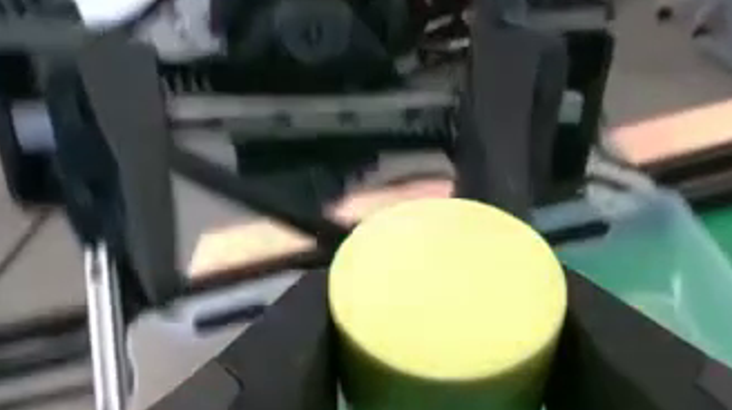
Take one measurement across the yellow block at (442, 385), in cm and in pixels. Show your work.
True span ≈ 2.5 cm
Opposite edges: (342, 385), (543, 385)
Span in the image = 543 − 342 = 201 px
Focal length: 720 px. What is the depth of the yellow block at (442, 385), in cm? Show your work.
Distance = focal length × true span / span in the image = 720 × 2.5 / 201 = 9.0 cm
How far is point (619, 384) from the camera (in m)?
0.072
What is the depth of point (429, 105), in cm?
21.8
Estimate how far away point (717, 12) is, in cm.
307.4
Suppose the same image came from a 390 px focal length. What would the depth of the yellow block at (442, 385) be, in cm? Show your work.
Distance = focal length × true span / span in the image = 390 × 2.5 / 201 = 4.9 cm
